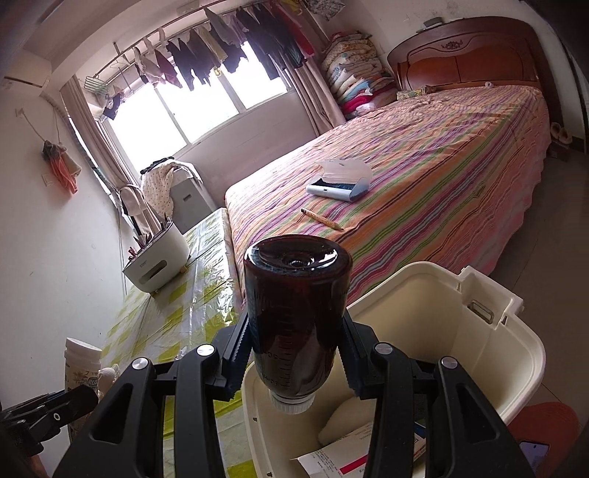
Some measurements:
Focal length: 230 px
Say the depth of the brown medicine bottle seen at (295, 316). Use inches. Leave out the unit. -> 3.1
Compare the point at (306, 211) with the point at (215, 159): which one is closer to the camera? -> point at (306, 211)
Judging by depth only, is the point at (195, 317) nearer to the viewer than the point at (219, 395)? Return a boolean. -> false
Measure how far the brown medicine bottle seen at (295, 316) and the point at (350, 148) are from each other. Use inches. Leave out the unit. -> 30.4
